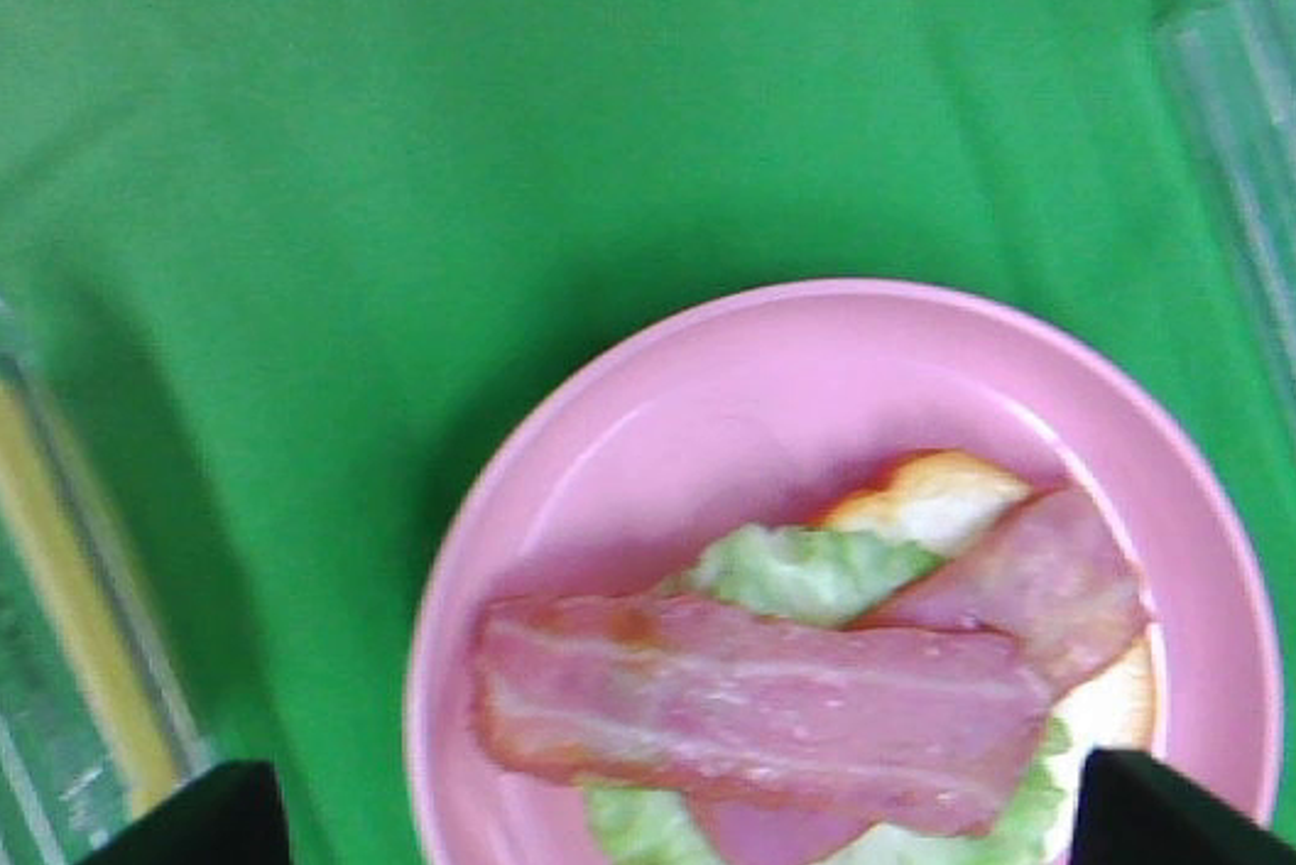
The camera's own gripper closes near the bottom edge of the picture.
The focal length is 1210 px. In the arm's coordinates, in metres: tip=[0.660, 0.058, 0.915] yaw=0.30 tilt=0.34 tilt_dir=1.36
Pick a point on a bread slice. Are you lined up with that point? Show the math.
Bread slice: pixel (939, 501)
Going straight down, the gripper lands at: (542, 612)
Offset right in the image ≈ 0.094 m
Offset up in the image ≈ 0.027 m
Image right, in the arm's axes = (cos(yaw), sin(yaw)) = (cos(0.30), sin(0.30)) = (0.955, 0.296)
Image up, in the arm's axes = (-sin(yaw), cos(yaw)) = (-0.296, 0.955)
Move = offset right × image right + offset up × image up = 0.094 × (0.955, 0.296) + 0.027 × (-0.296, 0.955) = (0.082, 0.054) m
New position = tip + move = (0.660, 0.058) + (0.082, 0.054) = (0.742, 0.112) m
Length of the move = √(0.082² + 0.054²) = 0.098 m
Lined up (within 0.02 m)? 0.098 ≥ 0.02, so no
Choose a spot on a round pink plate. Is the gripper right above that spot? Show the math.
Round pink plate: pixel (755, 405)
Going straight down, the gripper lands at: (542, 612)
Offset right in the image ≈ 0.053 m
Offset up in the image ≈ 0.049 m
Image right, in the arm's axes = (cos(yaw), sin(yaw)) = (cos(0.30), sin(0.30)) = (0.955, 0.296)
Image up, in the arm's axes = (-sin(yaw), cos(yaw)) = (-0.296, 0.955)
Move = offset right × image right + offset up × image up = 0.053 × (0.955, 0.296) + 0.049 × (-0.296, 0.955) = (0.036, 0.062) m
New position = tip + move = (0.660, 0.058) + (0.036, 0.062) = (0.696, 0.120) m
Length of the move = √(0.036² + 0.062²) = 0.072 m
Lined up (within 0.02 m)? 0.072 ≥ 0.02, so no
